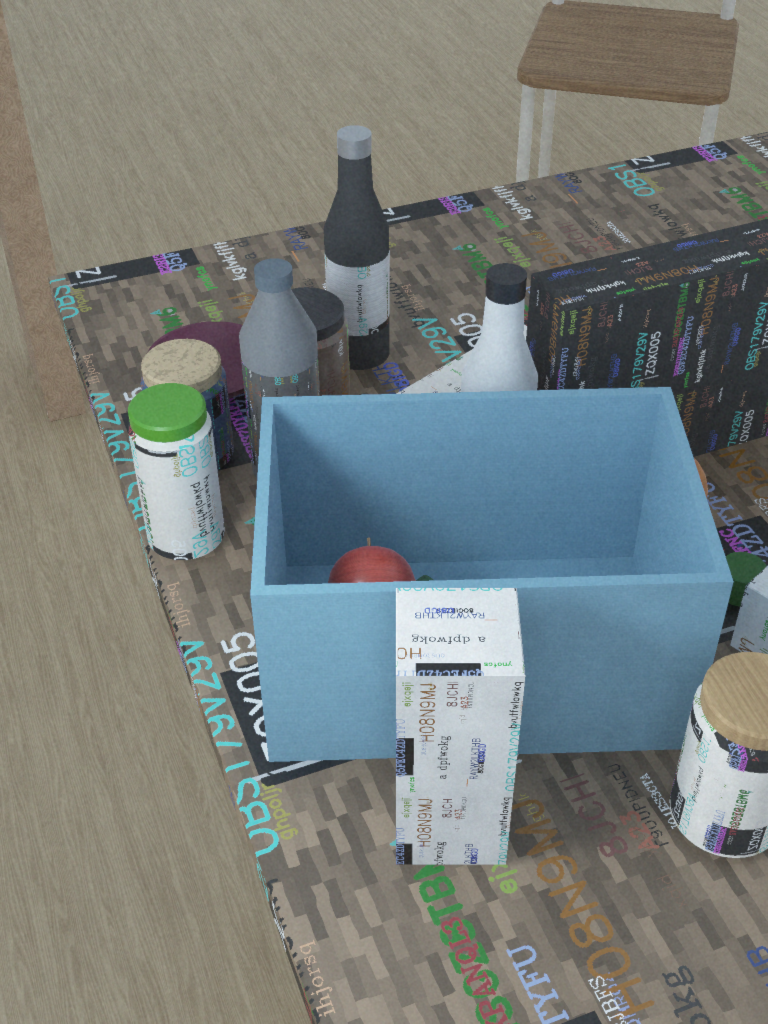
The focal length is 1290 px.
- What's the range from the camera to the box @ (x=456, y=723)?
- 75.0 cm.
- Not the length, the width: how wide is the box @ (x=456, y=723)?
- 7.1 cm.
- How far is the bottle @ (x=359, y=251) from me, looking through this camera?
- 116.5 cm.
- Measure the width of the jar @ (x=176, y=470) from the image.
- 6.2 cm.
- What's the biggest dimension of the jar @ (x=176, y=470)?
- 14.7 cm.
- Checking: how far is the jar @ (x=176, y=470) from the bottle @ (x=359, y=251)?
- 30.1 cm.
